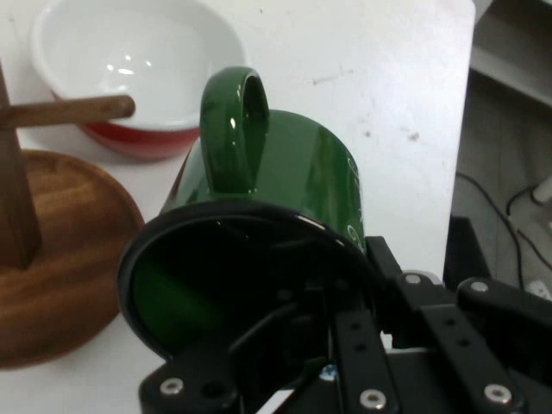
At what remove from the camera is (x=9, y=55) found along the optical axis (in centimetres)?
41.2

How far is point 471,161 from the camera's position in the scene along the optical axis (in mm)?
1367

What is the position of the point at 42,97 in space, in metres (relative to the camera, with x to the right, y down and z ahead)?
(-0.176, -0.082, 0.398)

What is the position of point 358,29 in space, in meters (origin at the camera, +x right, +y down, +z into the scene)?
(0.088, -0.190, 0.565)

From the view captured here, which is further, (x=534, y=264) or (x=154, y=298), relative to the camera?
(x=534, y=264)

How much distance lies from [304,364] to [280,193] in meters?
0.049

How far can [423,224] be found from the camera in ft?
1.437

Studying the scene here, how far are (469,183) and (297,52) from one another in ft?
3.073

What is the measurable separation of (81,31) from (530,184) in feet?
4.222

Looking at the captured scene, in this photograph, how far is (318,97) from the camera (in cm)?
48.8

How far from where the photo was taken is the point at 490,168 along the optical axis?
137.2cm

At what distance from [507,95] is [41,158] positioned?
150.7 cm

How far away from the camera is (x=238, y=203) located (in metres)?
0.140

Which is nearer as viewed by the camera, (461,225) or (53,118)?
(53,118)

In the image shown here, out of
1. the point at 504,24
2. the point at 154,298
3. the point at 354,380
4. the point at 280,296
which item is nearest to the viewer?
the point at 354,380

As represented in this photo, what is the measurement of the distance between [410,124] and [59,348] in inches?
14.32

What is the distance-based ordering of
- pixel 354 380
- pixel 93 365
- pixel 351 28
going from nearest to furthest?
pixel 354 380, pixel 93 365, pixel 351 28

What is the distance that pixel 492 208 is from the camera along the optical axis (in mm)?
1297

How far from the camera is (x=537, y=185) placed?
1.384 metres

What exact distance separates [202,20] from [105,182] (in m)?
0.153

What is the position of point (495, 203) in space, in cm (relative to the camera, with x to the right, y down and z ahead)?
(54.5, -0.6, 130.9)

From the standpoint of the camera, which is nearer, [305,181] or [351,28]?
[305,181]

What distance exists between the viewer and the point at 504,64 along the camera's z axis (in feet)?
4.206
